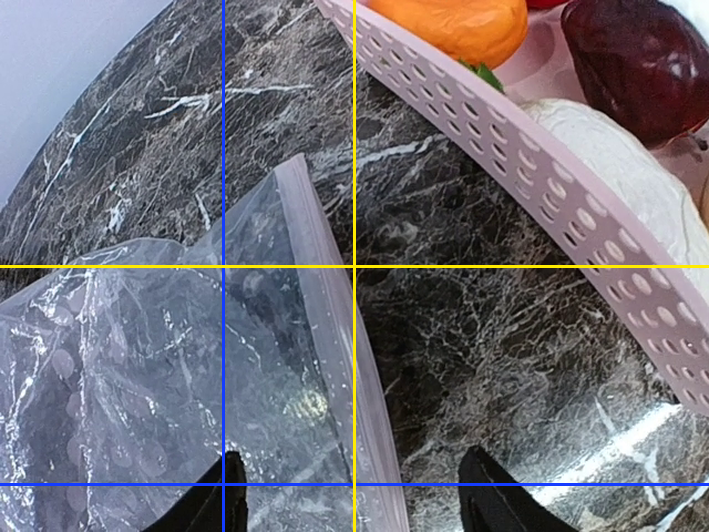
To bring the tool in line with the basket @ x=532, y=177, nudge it right.
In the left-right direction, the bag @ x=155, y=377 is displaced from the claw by 13.0 centimetres left.
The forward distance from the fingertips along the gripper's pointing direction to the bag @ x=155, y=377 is 11.3 centimetres.
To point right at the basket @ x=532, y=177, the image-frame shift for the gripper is up.
